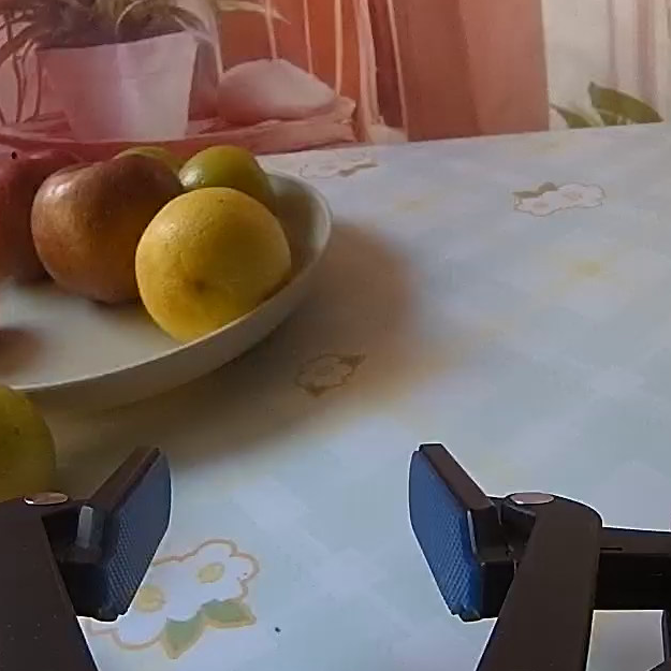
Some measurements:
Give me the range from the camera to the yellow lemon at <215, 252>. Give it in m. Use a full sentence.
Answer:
The yellow lemon at <215, 252> has a depth from the camera of 0.275 m.
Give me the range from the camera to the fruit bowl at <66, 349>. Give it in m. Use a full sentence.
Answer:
The fruit bowl at <66, 349> has a depth from the camera of 0.314 m.
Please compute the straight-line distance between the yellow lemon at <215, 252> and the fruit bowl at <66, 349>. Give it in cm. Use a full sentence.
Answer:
The yellow lemon at <215, 252> and the fruit bowl at <66, 349> are 8.4 cm apart.
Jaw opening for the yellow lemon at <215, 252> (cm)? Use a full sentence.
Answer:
Measured across, the yellow lemon at <215, 252> comes to 5.6 cm.
